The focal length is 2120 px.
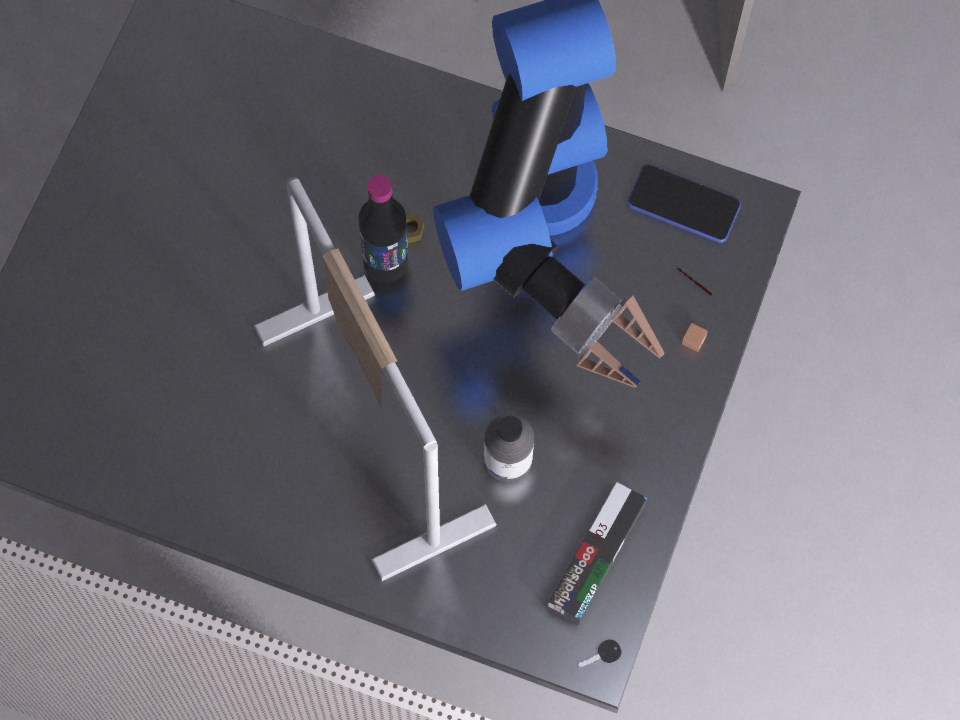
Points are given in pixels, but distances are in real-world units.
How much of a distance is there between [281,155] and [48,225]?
32.4 cm

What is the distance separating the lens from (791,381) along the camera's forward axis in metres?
3.435

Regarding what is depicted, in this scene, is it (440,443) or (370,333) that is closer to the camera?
(370,333)

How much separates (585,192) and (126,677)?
0.866 meters

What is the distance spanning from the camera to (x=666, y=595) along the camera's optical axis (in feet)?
10.842

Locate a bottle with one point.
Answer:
(508,448)

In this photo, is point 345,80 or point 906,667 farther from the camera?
point 906,667

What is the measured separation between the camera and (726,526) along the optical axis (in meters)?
3.346

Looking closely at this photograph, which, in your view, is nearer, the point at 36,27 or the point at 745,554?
the point at 745,554

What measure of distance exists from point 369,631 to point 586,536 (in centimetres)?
73.9

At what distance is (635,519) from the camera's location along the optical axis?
2.652 meters

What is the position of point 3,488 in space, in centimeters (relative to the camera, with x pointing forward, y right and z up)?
(335.8, -75.5, -20.4)

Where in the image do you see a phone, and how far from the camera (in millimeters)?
[684, 203], 2833 millimeters

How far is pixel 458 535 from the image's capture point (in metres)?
2.661

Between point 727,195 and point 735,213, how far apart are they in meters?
0.028

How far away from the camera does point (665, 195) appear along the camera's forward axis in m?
2.837

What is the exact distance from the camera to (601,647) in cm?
262.0

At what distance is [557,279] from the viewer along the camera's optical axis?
100.25 inches

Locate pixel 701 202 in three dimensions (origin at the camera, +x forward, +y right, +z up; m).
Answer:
(2.833, 0.296, 0.210)
